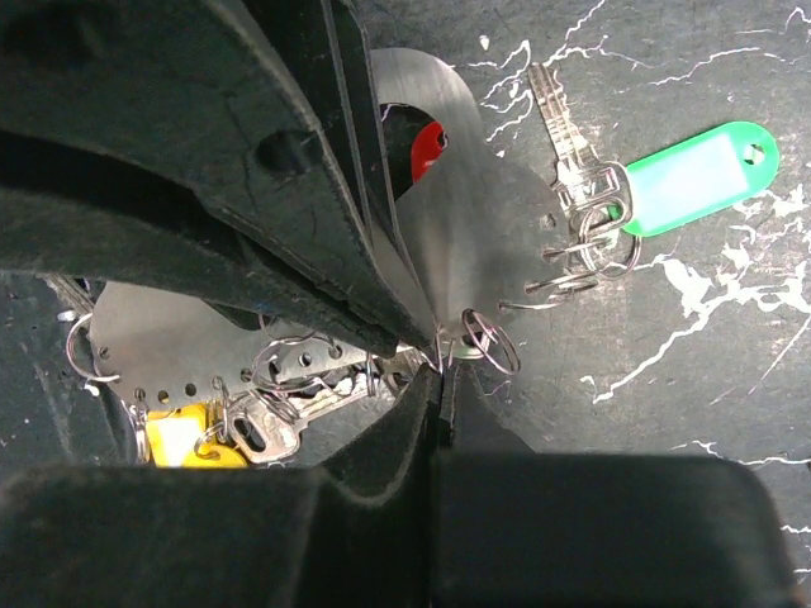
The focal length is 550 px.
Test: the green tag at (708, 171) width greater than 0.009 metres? yep
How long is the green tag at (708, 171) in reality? 0.044 metres
